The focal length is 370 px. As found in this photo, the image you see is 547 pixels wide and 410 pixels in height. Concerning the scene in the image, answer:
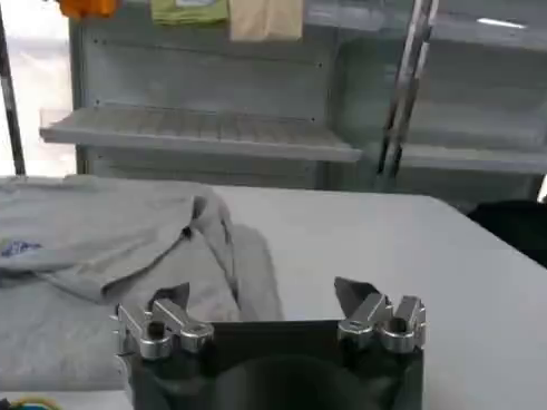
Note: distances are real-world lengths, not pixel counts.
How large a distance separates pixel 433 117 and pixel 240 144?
907 millimetres

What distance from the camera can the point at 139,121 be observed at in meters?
1.143

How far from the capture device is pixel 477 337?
0.289m

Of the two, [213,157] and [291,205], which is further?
[213,157]

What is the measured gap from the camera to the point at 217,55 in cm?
131.6

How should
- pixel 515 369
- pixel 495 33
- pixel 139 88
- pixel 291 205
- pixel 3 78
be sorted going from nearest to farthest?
pixel 515 369 → pixel 291 205 → pixel 3 78 → pixel 495 33 → pixel 139 88

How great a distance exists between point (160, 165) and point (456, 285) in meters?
1.228

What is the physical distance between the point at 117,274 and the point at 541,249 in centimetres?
131.3

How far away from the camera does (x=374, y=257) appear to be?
15.23 inches

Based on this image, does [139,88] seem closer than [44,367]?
No

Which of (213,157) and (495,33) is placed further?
(213,157)

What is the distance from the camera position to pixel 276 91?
54.81 inches

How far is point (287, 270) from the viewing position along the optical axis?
1.131ft

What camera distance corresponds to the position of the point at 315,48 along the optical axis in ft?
4.440

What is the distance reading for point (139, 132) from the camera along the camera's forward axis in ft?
3.388

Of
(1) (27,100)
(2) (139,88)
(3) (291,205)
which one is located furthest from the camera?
(1) (27,100)

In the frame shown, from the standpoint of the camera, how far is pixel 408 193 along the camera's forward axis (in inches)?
63.29

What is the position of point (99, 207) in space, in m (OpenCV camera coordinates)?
(-0.203, 0.003, 0.420)

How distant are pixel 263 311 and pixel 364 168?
3.022 feet

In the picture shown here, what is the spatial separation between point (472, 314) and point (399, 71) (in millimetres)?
787

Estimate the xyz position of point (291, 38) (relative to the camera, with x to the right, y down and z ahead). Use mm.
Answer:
(46, -438, 980)

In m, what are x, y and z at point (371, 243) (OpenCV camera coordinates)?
(0.109, 0.043, 0.417)

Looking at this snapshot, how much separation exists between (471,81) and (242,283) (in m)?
1.541
